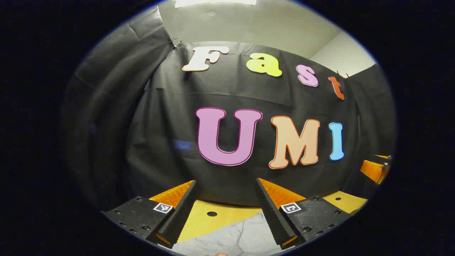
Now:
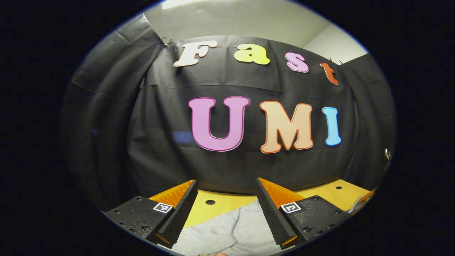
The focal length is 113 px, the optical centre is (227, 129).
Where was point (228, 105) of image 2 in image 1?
[239, 118]
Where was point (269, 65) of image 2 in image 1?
[281, 78]
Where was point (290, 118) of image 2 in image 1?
[299, 134]
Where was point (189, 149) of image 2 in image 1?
[193, 161]
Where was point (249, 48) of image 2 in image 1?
[262, 58]
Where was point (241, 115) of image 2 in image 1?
[252, 130]
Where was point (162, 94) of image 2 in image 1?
[168, 99]
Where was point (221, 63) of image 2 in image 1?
[233, 71]
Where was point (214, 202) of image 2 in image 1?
[216, 213]
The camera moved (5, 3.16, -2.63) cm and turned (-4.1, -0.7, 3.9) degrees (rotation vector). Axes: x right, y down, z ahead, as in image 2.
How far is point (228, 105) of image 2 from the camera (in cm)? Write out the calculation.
In image 1: (239, 118)
Lens distortion: small
Without the rotation = (239, 118) rotated by (4.1, 0.7, -3.9) degrees = (239, 109)
Parallax in x = 239 - 228 = 11 px
Pixels from centre = 239 - 227 = 12 px
Depth = (focal length * move right - pixels from centre * move ahead) / parallax = (113 * 5 - 12 * (-2.63)) / 11 = (565 - (-31.56)) / 11 = 596.56 / 11 = 54.2 cm
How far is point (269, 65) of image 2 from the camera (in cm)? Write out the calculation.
In image 1: (281, 78)
Lens distortion: too large to triangulate
Depth ≈ 58.0 cm
